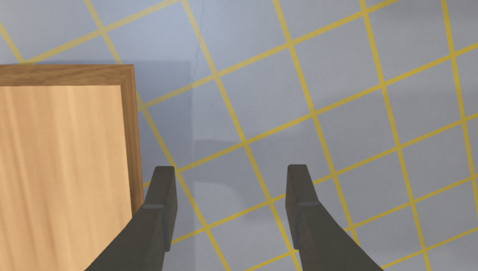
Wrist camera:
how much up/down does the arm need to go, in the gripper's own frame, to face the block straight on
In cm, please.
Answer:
Up by 1.4 cm
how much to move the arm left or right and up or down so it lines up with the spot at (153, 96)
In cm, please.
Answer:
Left by 2.3 cm, then up by 2.0 cm
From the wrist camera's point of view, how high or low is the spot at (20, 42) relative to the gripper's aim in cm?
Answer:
Up by 3.7 cm
